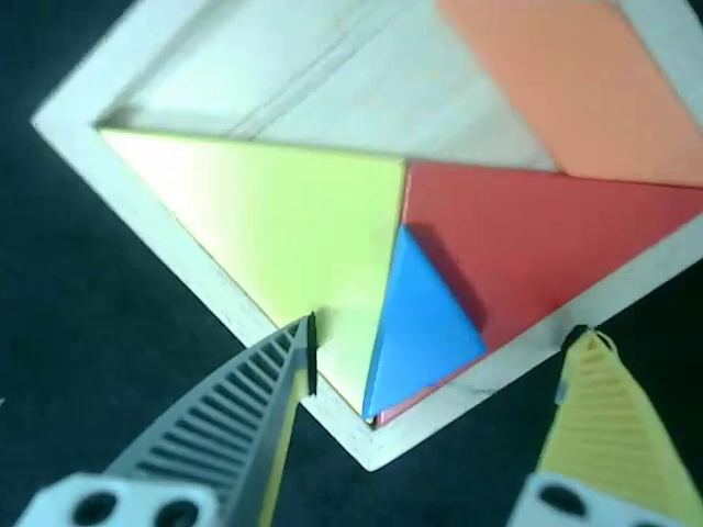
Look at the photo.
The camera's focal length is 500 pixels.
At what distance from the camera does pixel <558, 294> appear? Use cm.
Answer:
12.5
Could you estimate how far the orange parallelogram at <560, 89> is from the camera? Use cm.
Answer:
11.0
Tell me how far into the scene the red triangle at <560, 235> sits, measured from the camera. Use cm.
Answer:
12.0
